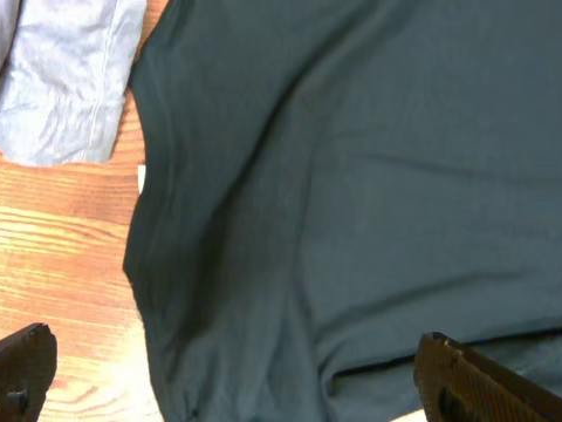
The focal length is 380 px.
> Which way must the camera pan, left or right, for the fabric at pixel (x=372, y=210) to leave the frame without ever passing the middle? Format: JSON
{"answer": "left"}
> Say the gray garment at pixel (x=0, y=69) is blown leftward. Does it drift toward the edge or the middle of the image? Format: JSON
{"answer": "the edge"}
